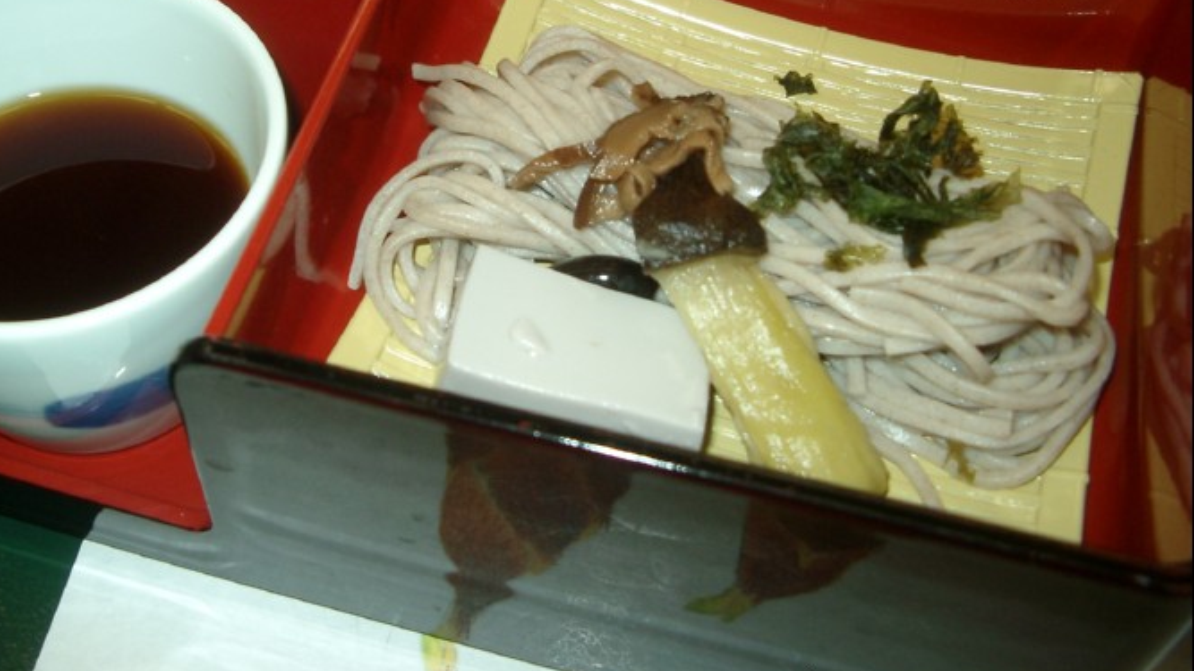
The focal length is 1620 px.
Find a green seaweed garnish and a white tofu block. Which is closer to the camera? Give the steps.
Green seaweed garnish: pixel (886, 172), depth ≈ 28.8 cm
White tofu block: pixel (575, 351), depth ≈ 25.8 cm
Depths: 25.8 < 28.8
Closer: white tofu block
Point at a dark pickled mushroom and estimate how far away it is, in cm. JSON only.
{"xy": [611, 274], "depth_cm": 28.1}
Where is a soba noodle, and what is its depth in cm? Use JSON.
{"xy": [872, 322], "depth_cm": 28.0}
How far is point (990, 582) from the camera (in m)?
0.221
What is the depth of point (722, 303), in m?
0.269
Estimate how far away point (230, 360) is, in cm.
22.8
